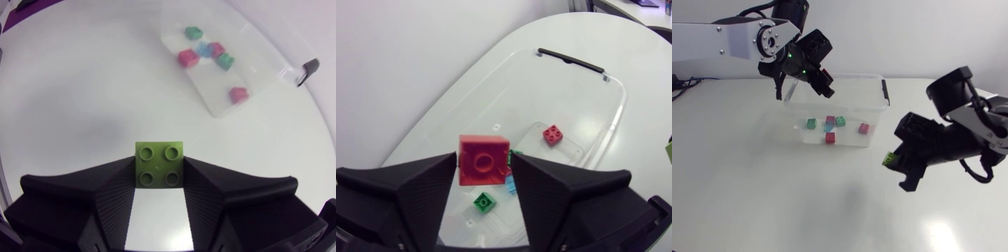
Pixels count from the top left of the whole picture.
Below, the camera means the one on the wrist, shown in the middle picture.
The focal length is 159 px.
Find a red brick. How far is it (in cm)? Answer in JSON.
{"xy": [483, 159], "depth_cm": 9.8}
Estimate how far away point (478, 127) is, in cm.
41.0
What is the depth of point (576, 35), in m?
0.48
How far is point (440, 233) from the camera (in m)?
0.27
